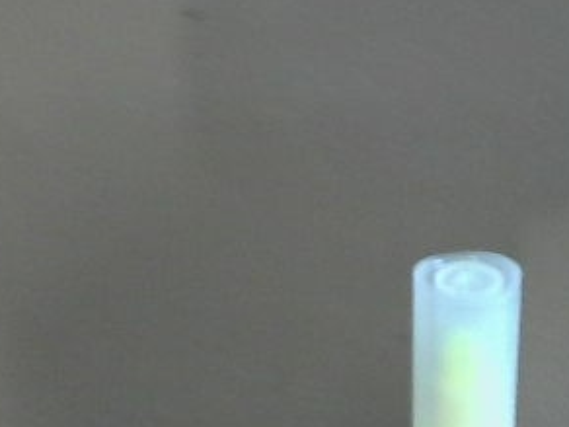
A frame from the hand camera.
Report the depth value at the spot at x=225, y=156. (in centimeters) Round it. 22
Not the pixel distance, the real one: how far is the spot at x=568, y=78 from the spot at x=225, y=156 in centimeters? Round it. 8
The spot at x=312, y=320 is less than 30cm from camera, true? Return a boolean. true
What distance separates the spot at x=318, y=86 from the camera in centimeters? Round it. 21
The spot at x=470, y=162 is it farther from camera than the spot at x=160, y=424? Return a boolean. false
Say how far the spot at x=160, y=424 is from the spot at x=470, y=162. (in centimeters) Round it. 11
